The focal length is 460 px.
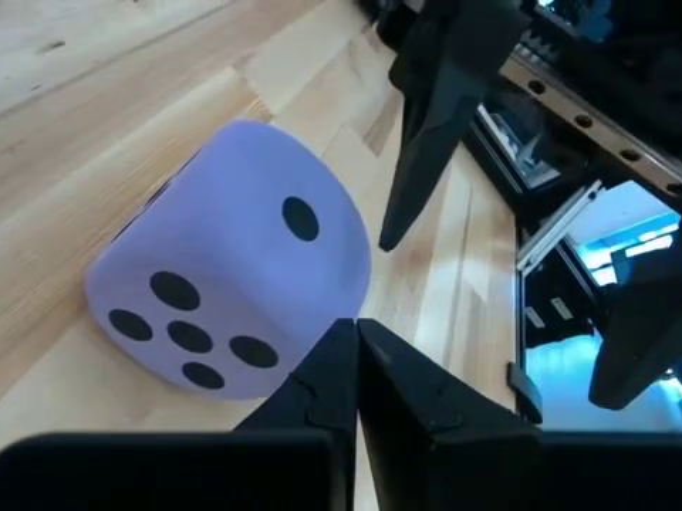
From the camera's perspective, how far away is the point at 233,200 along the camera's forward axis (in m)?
0.125

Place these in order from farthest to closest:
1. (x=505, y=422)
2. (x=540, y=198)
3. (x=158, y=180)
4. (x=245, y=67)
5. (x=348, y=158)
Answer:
1. (x=540, y=198)
2. (x=348, y=158)
3. (x=245, y=67)
4. (x=158, y=180)
5. (x=505, y=422)

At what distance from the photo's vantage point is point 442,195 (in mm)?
480

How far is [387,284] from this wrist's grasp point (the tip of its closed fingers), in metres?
0.227

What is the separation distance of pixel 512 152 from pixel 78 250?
61.5 cm

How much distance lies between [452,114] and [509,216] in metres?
0.509

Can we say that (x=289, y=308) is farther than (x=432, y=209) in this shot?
No

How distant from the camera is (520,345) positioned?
0.471m

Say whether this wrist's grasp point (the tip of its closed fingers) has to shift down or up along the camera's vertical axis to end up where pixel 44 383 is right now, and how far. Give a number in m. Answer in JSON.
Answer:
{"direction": "down", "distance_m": 0.024}

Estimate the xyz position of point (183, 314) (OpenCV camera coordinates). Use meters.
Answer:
(-0.049, 0.018, 0.140)

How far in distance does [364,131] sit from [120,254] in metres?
0.304

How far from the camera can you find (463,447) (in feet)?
0.162

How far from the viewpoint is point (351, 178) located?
358 mm

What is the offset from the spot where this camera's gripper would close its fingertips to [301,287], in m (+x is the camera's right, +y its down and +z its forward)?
(-0.016, -0.011, 0.022)

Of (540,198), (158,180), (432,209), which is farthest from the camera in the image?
(540,198)

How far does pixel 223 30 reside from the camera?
310 mm

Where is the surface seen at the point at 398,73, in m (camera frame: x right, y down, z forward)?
(0.022, -0.069, 0.177)

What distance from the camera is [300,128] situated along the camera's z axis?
0.333m

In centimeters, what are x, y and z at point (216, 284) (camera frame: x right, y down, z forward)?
(-3.4, 0.8, 12.5)

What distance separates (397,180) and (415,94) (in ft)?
0.147

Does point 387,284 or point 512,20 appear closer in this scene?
point 512,20

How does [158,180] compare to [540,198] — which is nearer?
[158,180]

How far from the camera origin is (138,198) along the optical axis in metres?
0.208

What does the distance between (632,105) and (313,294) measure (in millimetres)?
123

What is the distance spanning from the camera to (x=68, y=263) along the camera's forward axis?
0.567 ft

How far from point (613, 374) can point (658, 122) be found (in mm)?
83

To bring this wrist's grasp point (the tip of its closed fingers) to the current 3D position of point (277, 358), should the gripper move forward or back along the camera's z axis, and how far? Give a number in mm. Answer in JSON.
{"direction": "forward", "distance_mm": 30}
